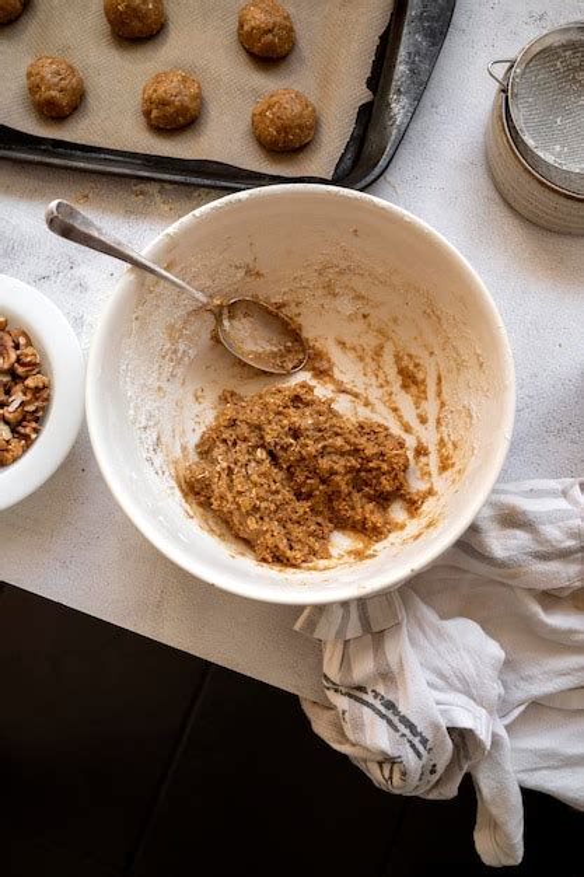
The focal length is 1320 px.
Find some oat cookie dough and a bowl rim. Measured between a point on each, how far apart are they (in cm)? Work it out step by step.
Oat cookie dough: at (297, 474), depth ≈ 79.2 cm
Bowl rim: at (300, 591), depth ≈ 72.8 cm
Offset in the image plane ≈ 6.3 cm
Depth offset = 79.2 - 72.8 = 6.4 cm
Total distance = √(offset in the image plane² + depth offset²) = √(6.3² + 6.4²) = 9.0 cm
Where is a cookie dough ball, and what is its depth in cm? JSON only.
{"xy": [55, 86], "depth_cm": 85.0}
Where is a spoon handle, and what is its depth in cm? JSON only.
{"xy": [105, 243], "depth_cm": 72.8}
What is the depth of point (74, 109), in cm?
87.2
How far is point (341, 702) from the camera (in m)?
0.796
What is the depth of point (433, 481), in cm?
79.7
